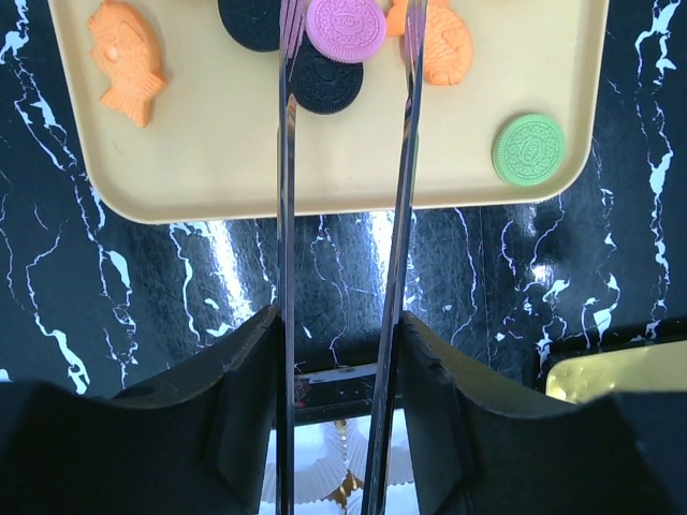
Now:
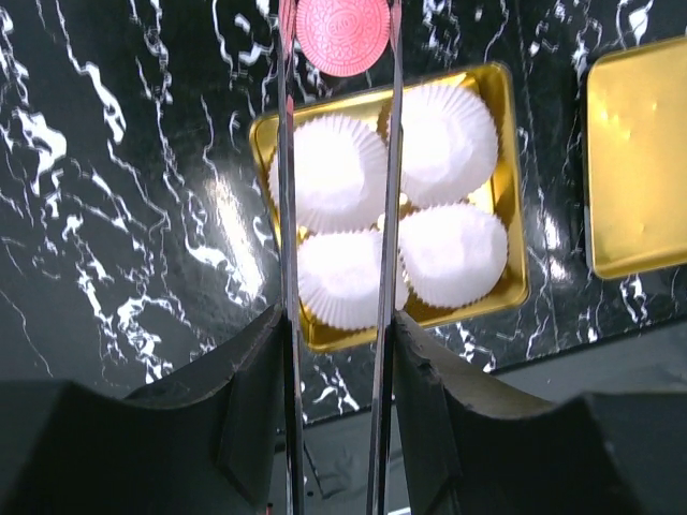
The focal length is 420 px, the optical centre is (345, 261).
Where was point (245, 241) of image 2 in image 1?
hidden
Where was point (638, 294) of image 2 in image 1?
out of view
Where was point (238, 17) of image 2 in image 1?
[208, 299]
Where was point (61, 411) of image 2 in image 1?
on the gripper
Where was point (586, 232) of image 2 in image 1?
hidden
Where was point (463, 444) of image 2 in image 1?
on the gripper
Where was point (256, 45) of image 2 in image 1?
[224, 323]
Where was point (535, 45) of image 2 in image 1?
[501, 334]
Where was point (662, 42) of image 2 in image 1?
[623, 336]
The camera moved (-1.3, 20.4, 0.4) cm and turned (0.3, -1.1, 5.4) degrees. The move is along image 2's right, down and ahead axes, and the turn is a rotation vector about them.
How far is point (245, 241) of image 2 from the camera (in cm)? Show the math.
In image 1: hidden, so can't triangulate
Estimated depth ≈ 33.1 cm
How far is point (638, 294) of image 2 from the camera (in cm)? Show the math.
In image 1: out of view, so can't triangulate
Estimated depth ≈ 37.3 cm
